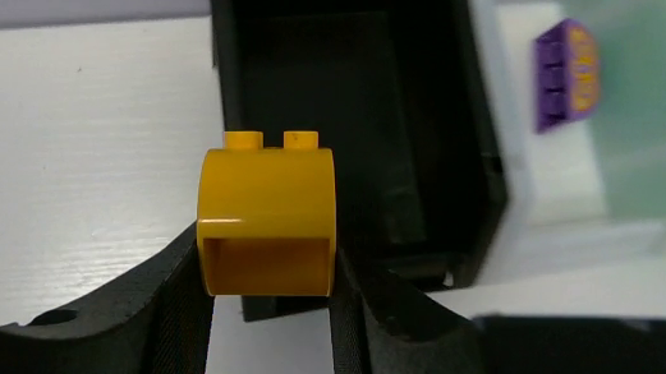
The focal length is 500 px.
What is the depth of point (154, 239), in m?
0.269
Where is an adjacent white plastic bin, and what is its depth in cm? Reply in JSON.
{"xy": [605, 187], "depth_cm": 30.5}
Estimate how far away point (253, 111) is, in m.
0.287
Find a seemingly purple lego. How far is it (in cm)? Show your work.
Pixel: (568, 88)
Endpoints: (566, 19), (568, 121)
Size in pixels = sqrt((568 - 566)^2 + (121 - 19)^2) = 102 px
Actual size ≈ 6.1 cm
Distance from the camera = focal length * actual size / size in pixels = 500 * 6.1 / 102 = 29.9 cm
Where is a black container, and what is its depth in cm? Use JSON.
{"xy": [343, 37], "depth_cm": 30.4}
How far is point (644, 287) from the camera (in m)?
0.302
